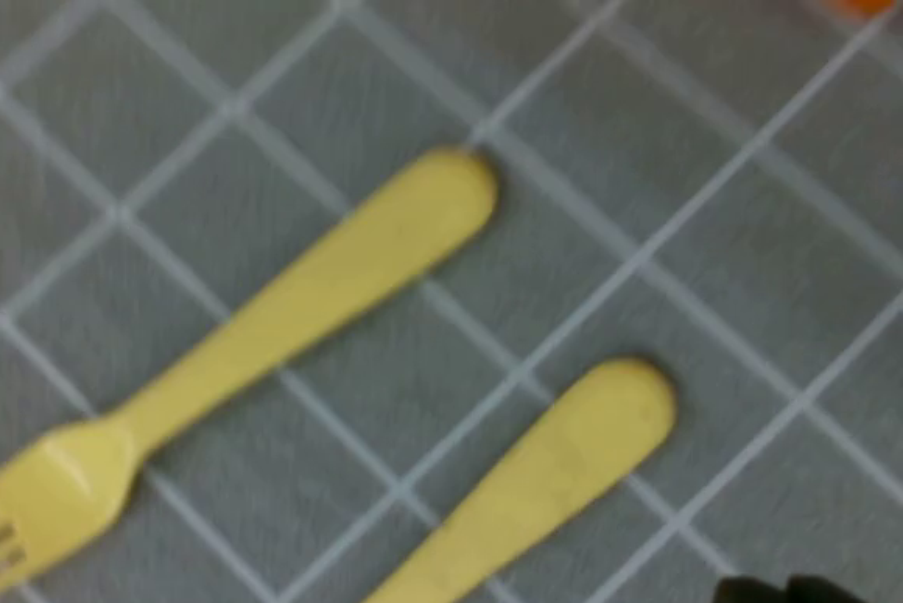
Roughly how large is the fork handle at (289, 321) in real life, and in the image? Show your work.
Physical span ~ 9.9 cm
Endpoints: (137, 446), (484, 164)
Apparent span = sqrt((484 - 137)**2 + (446 - 164)**2) = 447 px
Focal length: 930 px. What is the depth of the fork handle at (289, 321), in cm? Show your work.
Distance from the camera = focal length * physical span / apparent span = 930 * 9.9 / 447 = 20.6 cm
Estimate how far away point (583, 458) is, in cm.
19.9
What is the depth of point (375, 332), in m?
0.214
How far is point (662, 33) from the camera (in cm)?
21.8
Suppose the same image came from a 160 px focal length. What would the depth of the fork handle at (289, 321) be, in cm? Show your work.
Distance from the camera = focal length * physical span / apparent span = 160 * 9.9 / 447 = 3.5 cm
